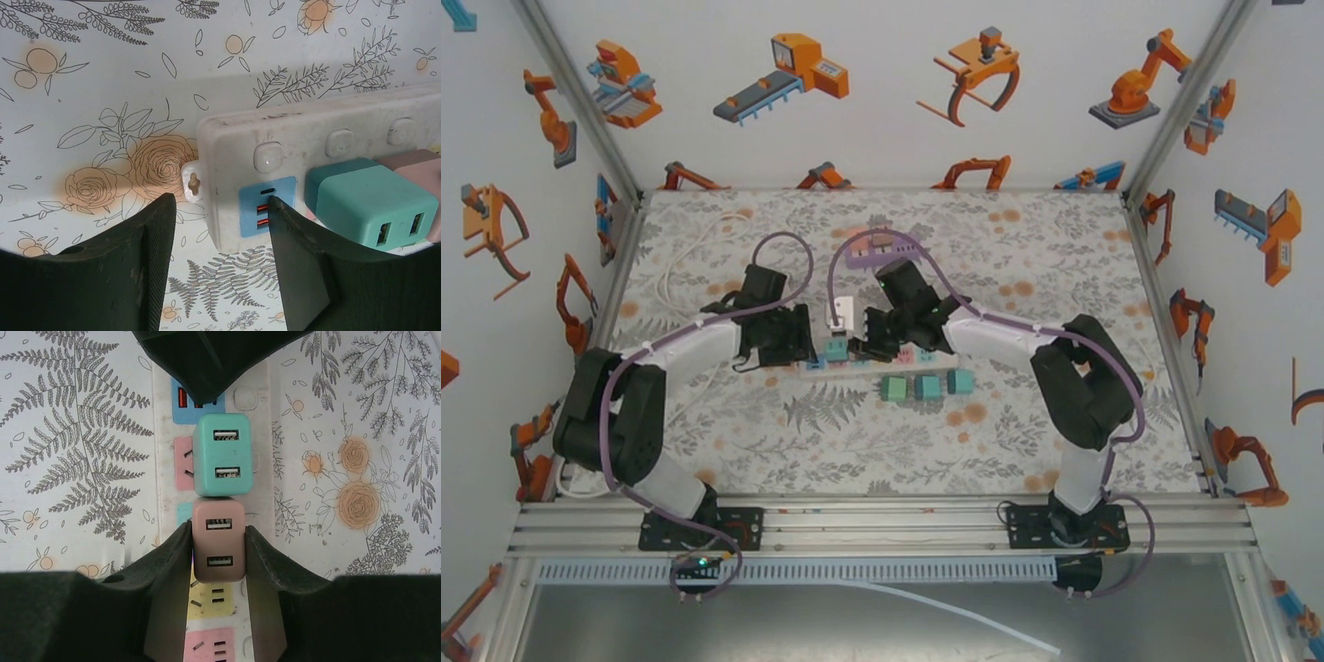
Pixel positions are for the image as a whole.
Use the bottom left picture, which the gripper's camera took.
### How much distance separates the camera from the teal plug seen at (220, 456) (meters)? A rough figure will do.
0.13 m

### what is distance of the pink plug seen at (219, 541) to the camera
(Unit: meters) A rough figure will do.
0.13 m

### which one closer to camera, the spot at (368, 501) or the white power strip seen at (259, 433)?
the white power strip seen at (259, 433)

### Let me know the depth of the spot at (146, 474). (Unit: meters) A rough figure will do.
0.20 m

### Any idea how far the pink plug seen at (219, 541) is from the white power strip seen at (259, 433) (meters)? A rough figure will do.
0.09 m

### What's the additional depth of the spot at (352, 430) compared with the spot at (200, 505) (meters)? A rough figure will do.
0.10 m

